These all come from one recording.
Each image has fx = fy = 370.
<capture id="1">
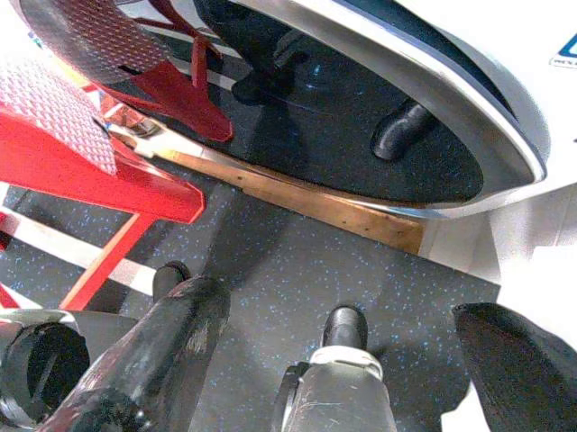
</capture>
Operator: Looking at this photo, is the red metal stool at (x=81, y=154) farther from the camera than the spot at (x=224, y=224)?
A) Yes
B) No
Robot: B
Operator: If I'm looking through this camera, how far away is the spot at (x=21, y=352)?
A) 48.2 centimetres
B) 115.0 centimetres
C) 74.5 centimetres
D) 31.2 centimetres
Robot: D
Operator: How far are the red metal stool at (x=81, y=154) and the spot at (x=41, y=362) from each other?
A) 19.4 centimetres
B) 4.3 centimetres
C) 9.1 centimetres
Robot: A
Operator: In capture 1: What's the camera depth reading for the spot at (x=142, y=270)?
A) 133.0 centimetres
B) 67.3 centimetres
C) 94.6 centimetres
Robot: B
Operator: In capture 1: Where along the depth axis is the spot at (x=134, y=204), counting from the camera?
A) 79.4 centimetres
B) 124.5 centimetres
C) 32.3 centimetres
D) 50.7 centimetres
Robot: D
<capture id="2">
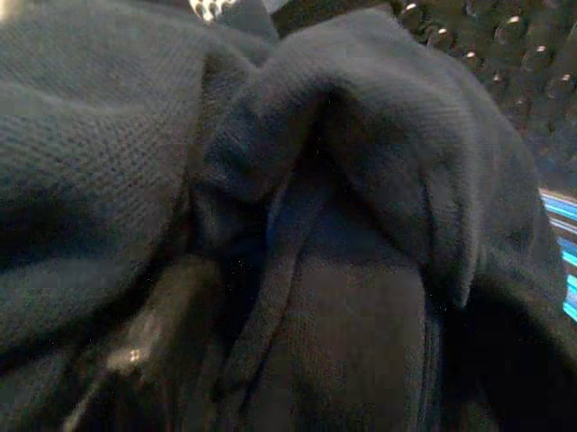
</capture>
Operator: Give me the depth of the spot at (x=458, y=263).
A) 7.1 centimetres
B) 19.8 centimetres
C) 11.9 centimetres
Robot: A
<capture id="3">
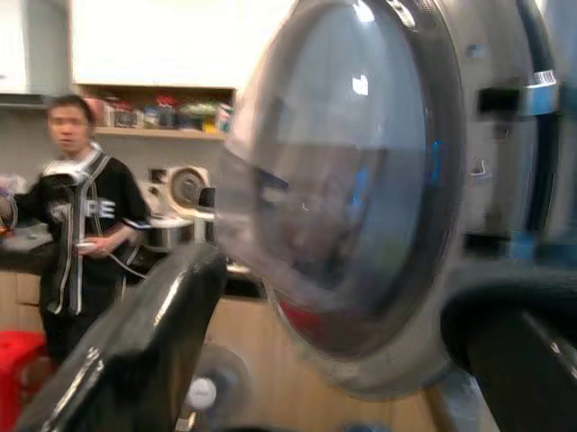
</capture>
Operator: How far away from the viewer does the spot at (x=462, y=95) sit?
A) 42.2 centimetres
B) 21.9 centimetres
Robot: B
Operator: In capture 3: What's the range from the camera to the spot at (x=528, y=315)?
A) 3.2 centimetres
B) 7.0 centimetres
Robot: B
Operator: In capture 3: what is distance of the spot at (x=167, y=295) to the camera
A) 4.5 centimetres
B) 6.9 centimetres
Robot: B
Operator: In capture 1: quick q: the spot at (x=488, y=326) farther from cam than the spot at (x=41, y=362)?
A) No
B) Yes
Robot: A
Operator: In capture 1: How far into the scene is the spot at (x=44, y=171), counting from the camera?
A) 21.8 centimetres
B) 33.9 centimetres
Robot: B
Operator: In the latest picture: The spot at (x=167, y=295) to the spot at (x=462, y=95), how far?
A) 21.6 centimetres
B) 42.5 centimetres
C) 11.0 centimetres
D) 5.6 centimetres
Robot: A
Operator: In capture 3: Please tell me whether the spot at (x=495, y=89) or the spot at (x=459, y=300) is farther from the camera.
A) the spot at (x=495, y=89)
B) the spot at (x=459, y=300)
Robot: A
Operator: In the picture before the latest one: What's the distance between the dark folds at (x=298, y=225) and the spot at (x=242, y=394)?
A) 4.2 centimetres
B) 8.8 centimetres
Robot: A
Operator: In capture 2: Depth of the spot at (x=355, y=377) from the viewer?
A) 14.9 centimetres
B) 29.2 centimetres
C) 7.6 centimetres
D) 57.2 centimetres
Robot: C
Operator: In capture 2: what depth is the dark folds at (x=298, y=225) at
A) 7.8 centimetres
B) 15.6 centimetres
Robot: A
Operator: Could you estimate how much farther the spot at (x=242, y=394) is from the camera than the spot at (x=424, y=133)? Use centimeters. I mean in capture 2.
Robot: 2.2 centimetres.
